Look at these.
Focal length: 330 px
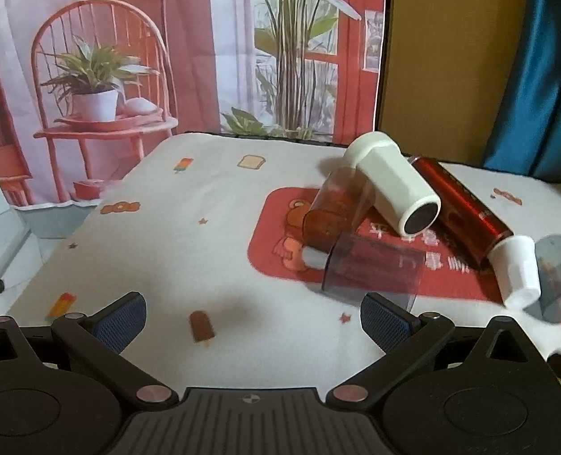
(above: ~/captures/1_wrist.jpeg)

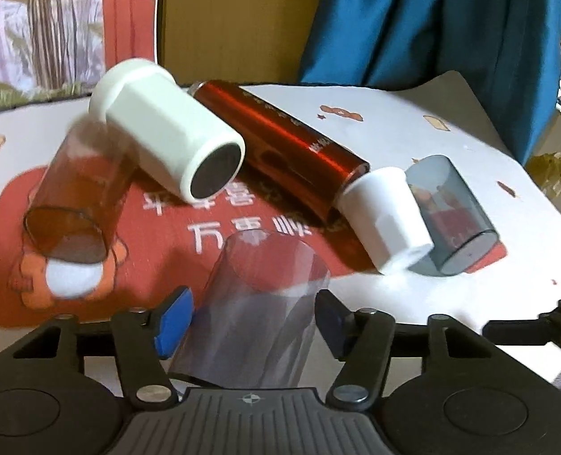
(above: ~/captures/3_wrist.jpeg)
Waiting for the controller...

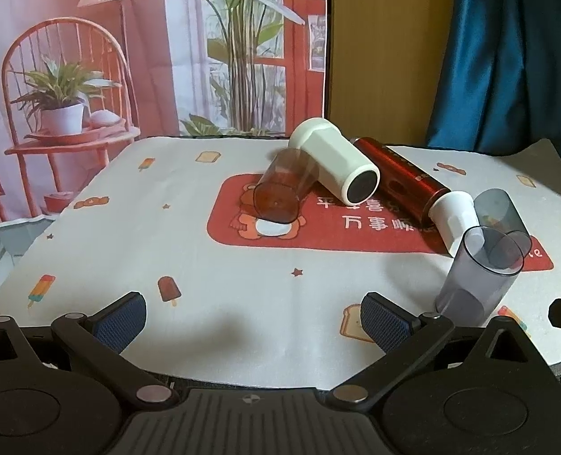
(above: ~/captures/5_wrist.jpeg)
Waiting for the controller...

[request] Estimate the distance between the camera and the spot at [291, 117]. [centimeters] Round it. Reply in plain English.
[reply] I'd say 83 cm.
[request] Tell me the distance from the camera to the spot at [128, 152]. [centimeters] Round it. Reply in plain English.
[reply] Maybe 62 cm.
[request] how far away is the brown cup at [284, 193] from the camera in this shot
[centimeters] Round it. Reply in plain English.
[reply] Somewhere near 40 cm.
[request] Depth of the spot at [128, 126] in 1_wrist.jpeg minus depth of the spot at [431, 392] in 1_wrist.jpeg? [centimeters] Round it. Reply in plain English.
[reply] Estimated 71 cm.
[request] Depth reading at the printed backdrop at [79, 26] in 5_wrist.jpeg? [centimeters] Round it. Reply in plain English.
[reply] It's 59 cm away.
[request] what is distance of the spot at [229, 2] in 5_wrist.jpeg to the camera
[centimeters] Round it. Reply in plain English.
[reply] About 64 cm.
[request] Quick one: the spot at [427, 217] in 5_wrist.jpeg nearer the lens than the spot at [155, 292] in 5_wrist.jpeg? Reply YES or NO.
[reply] NO.
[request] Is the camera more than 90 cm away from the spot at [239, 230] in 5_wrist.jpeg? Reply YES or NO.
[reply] NO.
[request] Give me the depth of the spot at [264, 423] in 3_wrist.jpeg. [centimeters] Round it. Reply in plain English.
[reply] 5 cm, roughly.
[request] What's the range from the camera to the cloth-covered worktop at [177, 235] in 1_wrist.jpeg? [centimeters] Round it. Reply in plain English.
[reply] Around 40 cm.
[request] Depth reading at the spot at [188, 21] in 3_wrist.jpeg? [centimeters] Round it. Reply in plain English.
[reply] Looks like 50 cm.
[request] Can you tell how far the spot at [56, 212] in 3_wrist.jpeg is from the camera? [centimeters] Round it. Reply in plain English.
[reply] 17 cm or so.
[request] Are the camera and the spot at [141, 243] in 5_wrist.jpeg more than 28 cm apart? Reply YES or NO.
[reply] YES.
